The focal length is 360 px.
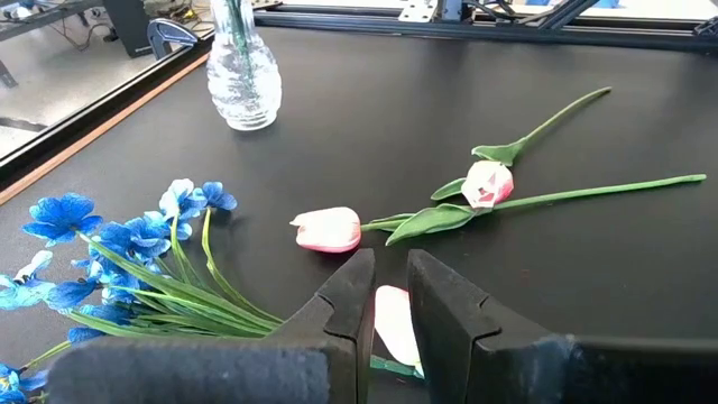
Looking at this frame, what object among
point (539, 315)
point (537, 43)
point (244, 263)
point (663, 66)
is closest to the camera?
point (539, 315)

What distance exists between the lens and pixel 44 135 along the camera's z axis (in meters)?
0.39

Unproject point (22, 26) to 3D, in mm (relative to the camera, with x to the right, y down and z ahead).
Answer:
(-2931, -1552, 3127)

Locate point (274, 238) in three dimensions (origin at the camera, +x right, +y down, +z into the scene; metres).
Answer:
(-0.067, 0.025, 0.281)

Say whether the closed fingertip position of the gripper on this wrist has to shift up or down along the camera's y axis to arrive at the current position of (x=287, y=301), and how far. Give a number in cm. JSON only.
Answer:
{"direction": "down", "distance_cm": 4.4}

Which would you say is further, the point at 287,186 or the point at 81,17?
the point at 81,17

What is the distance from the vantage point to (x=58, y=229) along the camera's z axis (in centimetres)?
20.2

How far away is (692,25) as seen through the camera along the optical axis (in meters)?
0.49

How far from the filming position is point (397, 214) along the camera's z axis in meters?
0.28

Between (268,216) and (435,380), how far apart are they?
240 millimetres

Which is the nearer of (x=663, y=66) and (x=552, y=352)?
(x=552, y=352)

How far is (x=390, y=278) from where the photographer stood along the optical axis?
0.25m

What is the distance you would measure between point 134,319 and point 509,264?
24.4cm

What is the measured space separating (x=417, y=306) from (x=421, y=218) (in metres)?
0.16

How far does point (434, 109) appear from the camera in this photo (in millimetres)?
404

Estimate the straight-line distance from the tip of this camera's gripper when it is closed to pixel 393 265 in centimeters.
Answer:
14.9

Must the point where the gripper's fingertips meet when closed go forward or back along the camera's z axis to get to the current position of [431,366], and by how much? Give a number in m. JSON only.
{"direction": "back", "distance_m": 0.026}

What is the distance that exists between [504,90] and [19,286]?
455 mm

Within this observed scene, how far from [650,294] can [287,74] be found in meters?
0.45

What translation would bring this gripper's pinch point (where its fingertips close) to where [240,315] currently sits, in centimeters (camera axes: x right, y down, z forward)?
(-8.1, 4.6, 10.3)

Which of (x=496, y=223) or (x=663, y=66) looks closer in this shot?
(x=496, y=223)

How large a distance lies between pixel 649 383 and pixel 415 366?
0.559 feet

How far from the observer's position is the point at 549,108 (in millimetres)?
394

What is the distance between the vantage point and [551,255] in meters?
0.26

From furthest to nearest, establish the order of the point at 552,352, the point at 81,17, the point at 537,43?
the point at 81,17 > the point at 537,43 > the point at 552,352

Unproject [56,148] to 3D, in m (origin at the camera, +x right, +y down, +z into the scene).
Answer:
(-0.329, -0.061, 0.388)

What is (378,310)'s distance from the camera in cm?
20.4
